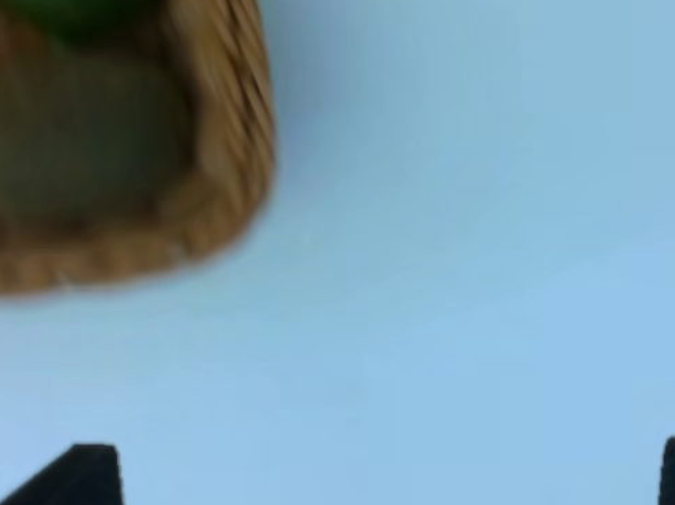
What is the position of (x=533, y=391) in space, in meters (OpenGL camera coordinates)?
(0.080, -0.057, -0.338)

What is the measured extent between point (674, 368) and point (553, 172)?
3.80 inches

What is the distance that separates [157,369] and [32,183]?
9.7 centimetres

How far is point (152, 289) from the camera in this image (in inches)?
12.65

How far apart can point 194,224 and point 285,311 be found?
0.254 ft

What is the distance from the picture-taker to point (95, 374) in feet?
1.055

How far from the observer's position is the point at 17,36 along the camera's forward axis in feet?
0.968

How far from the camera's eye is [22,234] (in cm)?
26.2

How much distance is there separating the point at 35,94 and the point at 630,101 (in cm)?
22.0

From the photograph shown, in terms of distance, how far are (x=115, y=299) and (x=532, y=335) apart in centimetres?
16.4

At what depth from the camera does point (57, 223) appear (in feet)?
0.855

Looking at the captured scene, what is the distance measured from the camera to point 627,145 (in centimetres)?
33.3

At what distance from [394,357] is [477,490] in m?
0.066

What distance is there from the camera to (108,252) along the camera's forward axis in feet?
0.847

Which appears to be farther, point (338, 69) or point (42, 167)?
point (338, 69)

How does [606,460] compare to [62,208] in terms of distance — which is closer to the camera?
[62,208]

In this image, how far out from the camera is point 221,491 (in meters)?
0.330

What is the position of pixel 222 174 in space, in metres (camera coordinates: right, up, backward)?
(-0.035, 0.024, -0.258)

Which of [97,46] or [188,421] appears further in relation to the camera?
[188,421]

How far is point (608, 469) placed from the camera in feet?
1.128

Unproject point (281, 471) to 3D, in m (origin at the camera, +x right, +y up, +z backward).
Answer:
(-0.022, -0.086, -0.331)
